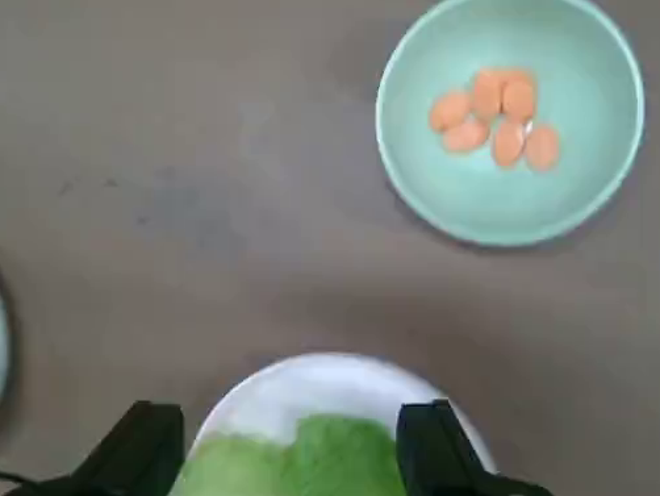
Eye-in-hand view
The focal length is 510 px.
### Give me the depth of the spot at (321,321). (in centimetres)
That's 31.0 centimetres.

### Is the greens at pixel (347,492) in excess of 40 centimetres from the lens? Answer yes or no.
no

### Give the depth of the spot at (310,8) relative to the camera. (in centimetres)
30.8 centimetres from the camera.

